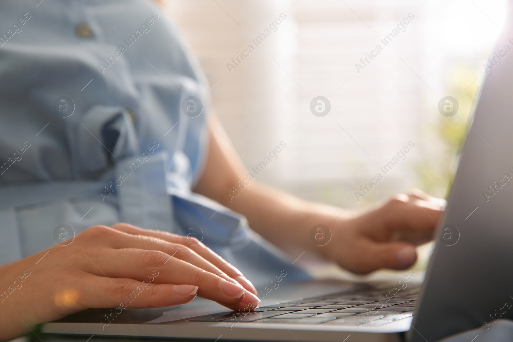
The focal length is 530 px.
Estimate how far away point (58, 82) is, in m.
0.414
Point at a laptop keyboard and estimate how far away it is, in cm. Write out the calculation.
Position in the image: (332, 310)
Opposite edges: (190, 320), (415, 302)
Size in pixels = sqrt((415 - 190)^2 + (320 - 302)^2) = 226 px
True size ≈ 12.5 cm
Depth = focal length * true size / size in pixels = 530 * 12.5 / 226 = 29.3 cm
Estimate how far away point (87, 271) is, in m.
0.308
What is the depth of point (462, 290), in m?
0.253
